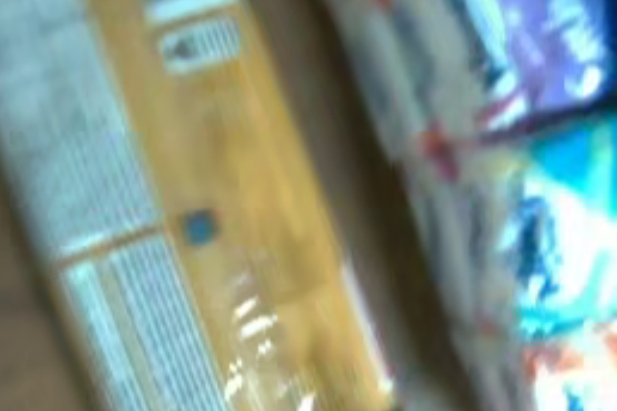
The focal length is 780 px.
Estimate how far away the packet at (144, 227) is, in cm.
22.6
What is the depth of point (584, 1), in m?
0.188
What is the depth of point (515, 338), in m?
0.201
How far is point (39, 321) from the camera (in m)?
0.250
